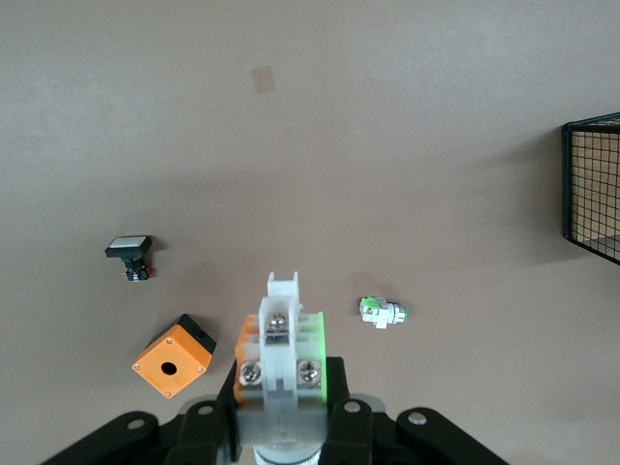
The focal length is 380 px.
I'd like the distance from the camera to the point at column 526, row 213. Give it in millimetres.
about 509 millimetres
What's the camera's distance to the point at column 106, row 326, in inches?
about 22.1 inches
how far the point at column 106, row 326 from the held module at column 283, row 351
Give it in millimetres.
about 544 millimetres
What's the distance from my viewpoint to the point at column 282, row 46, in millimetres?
about 442 millimetres
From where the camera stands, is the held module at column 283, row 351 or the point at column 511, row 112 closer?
the held module at column 283, row 351
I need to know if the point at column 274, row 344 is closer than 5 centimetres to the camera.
no
